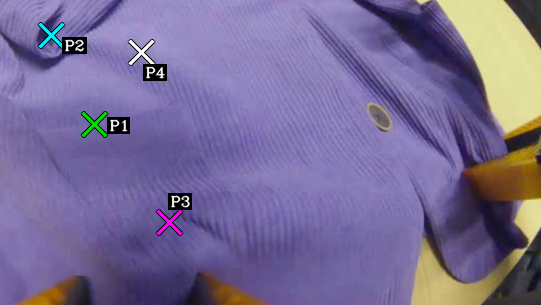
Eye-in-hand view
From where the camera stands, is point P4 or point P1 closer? point P1
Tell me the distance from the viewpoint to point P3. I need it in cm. 13.5 centimeters
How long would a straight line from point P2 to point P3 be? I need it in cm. 13.3 centimeters
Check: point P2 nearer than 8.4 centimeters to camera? no
